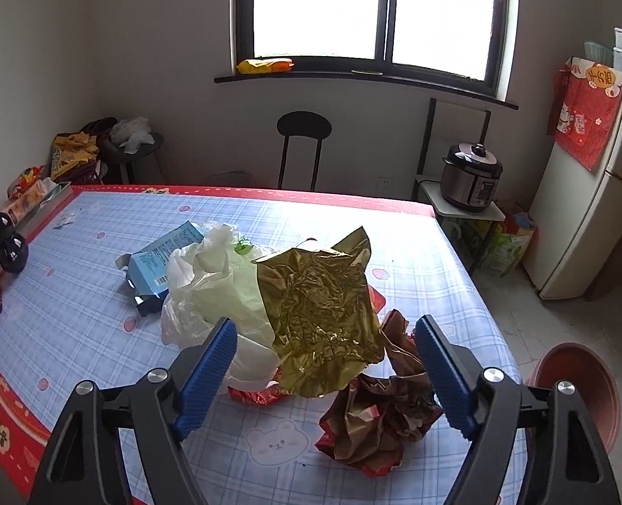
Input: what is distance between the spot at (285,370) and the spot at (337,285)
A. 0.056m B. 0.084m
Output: B
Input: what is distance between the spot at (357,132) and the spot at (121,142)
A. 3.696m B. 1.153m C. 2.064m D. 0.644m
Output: B
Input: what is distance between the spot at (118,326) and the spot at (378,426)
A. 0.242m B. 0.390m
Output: B
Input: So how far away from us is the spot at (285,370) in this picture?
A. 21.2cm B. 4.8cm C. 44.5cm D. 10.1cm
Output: A
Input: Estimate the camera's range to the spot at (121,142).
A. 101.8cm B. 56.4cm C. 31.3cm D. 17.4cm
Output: A
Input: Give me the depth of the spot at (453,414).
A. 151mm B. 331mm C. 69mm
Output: C
